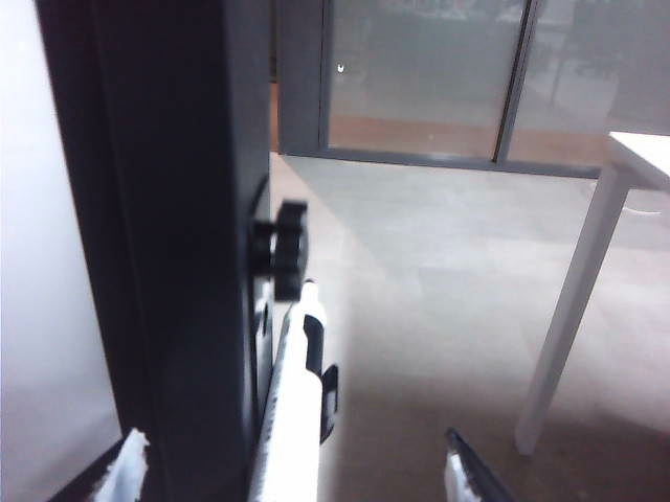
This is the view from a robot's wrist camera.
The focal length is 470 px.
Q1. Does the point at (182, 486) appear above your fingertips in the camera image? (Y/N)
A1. N.

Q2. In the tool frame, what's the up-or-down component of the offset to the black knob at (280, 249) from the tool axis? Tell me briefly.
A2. 2.2 centimetres up.

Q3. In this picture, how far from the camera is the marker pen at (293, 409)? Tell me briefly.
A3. Around 14.4 centimetres.

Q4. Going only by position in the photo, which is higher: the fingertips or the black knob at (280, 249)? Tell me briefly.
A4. In the photo, the black knob at (280, 249) appears higher than the fingertips.

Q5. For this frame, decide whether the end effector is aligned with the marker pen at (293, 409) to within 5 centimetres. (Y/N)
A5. Y.

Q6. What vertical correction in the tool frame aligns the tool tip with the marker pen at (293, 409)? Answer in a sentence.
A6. Move 3.5 centimetres down.

